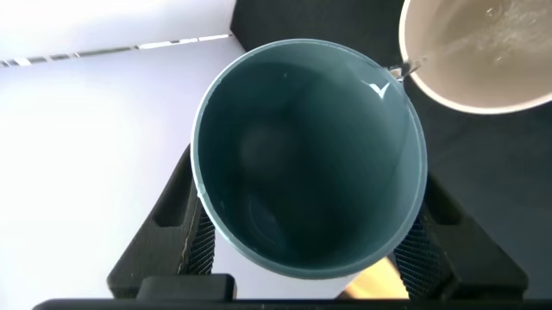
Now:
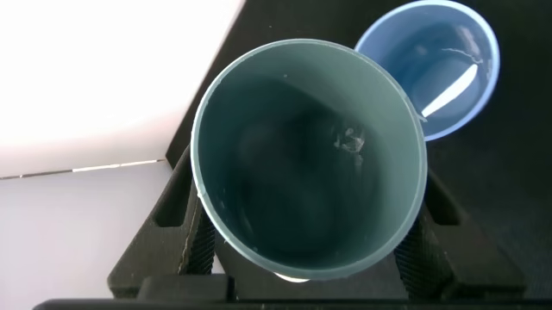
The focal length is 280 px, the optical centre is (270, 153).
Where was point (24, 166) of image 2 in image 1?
[76, 41]
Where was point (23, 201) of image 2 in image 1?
[85, 81]
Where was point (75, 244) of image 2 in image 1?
[147, 126]
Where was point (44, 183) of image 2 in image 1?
[102, 63]
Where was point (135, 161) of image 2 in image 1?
[196, 35]
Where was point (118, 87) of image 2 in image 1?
out of view
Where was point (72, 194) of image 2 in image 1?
[133, 73]
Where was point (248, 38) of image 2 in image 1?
out of view
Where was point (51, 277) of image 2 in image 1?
[129, 159]
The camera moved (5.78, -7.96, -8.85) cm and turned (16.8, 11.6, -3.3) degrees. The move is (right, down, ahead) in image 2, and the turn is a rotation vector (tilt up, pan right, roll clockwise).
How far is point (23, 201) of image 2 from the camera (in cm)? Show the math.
Same point in image 1: (85, 81)
Lens distortion: small
Without the rotation = (85, 81) rotated by (-16.8, -11.6, 3.3) degrees = (3, 146)
Disparity in y = 146 − 201 = -55 px
Pixels from centre = 146 − 153 = -7 px
Depth = (focal length × move down − pixels from centre × move ahead) ÷ disparity = (280 × (-7.96) − (-7) × (-8.85)) ÷ (-55) = (-2228.8 − 61.95) ÷ (-55) = -2290.75 ÷ (-55) = 41.6 cm
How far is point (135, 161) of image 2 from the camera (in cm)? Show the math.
Same point in image 1: (196, 35)
Lens distortion: small
Without the rotation = (196, 35) rotated by (-16.8, -11.6, 3.3) degrees = (144, 113)
Disparity in y = 113 − 161 = -48 px
Pixels from centre = 113 − 153 = -40 px
Depth = (focal length × move down − pixels from centre × move ahead) ÷ disparity = (280 × (-7.96) − (-40) × (-8.85)) ÷ (-48) = (-2228.8 − 354) ÷ (-48) = -2582.8 ÷ (-48) = 53.8 cm
